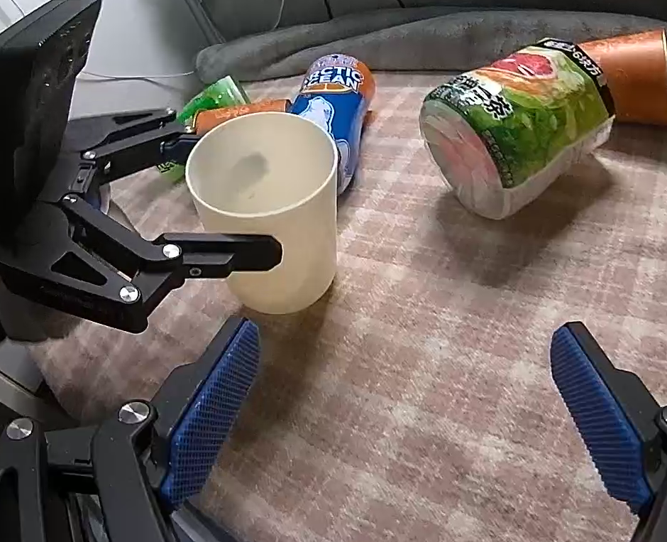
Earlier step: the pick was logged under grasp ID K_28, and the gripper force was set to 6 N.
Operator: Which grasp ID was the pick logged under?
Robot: K_28
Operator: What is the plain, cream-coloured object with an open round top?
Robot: It is a cup.
Operator: Need depth of the spot near [268, 215] from the camera. Roughly is fine. Reply in plain English.
Robot: 19 cm, roughly.
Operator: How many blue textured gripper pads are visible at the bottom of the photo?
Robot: Two
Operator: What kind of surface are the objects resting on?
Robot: A checked, pinkish-brown and cream cloth
Operator: Tell me how far into the scene the orange cap near [640, 79] sits, measured from the camera. Roughly is fine. Reply in plain English.
Robot: 20 cm from the camera.
